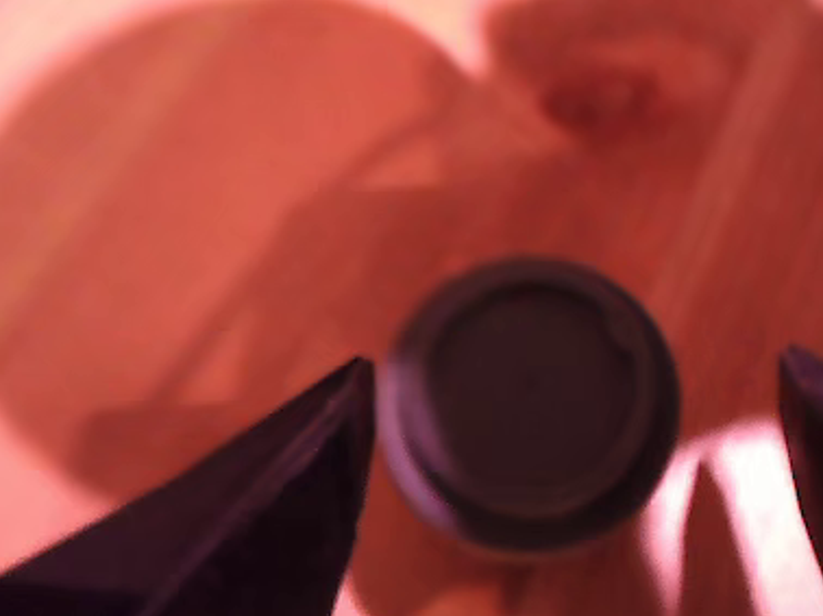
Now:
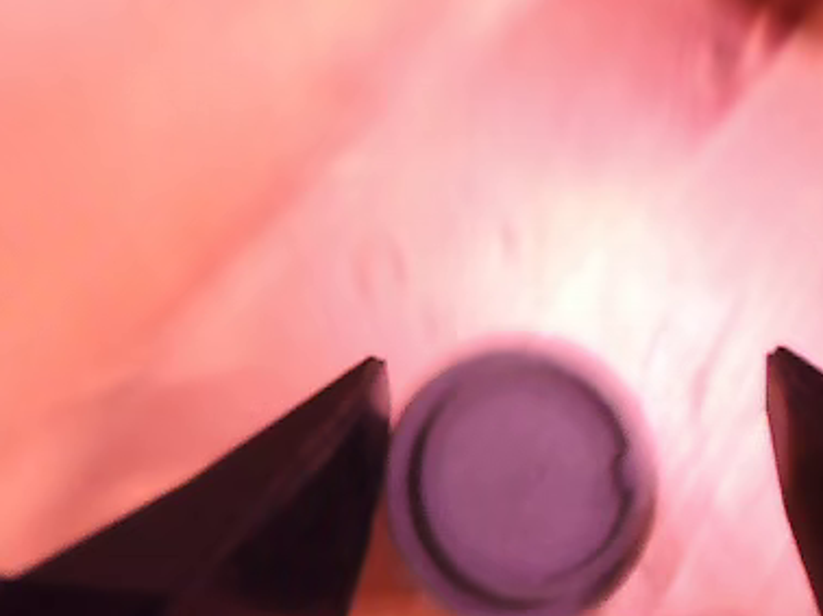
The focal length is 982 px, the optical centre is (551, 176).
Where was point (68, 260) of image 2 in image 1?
out of view
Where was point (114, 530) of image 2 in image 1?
on the gripper
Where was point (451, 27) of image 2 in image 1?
out of view
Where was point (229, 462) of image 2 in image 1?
on the gripper
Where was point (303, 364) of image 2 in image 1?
out of view
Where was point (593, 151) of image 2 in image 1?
out of view
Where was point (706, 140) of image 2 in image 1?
out of view
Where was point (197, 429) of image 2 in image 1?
out of view
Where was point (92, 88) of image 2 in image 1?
out of view
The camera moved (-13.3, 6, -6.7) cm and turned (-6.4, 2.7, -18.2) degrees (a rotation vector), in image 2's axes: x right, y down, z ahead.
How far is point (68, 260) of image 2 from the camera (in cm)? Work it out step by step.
Same point in image 1: out of view, so can't triangulate
Depth by eye ≈ 16.0 cm
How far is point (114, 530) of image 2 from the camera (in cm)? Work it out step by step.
Same point in image 1: it moves with the camera, so can't triangulate
Depth by eye ≈ 8.9 cm
